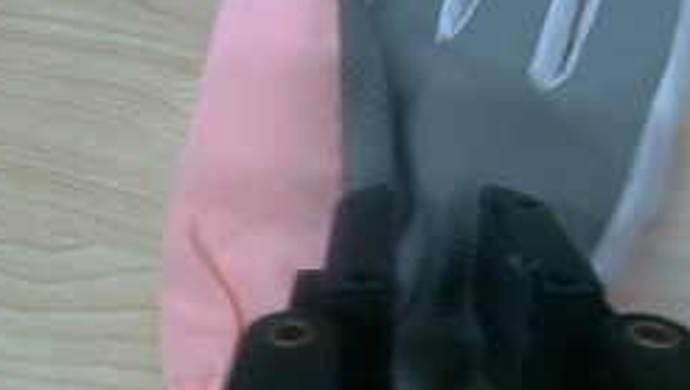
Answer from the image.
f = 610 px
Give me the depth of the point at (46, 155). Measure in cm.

20.4

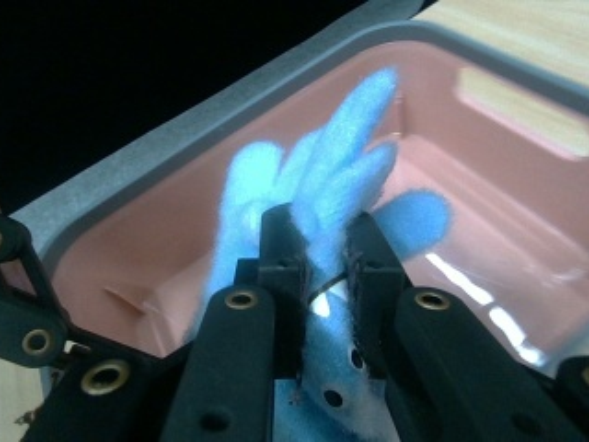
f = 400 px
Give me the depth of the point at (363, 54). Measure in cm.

25.4

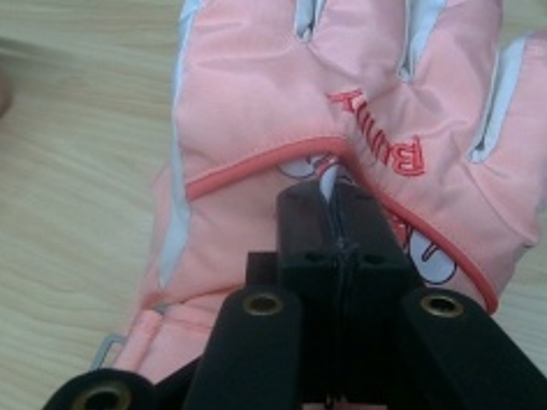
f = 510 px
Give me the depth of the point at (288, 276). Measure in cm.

7.9

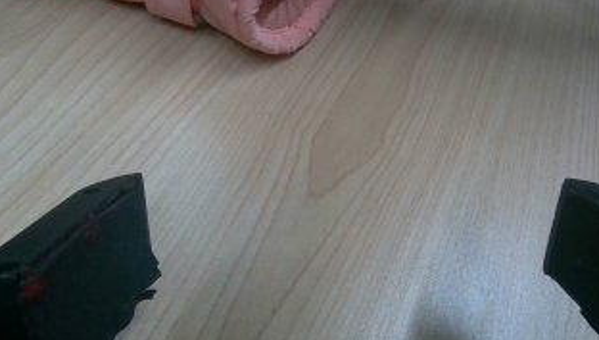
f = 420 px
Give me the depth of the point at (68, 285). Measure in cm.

6.3

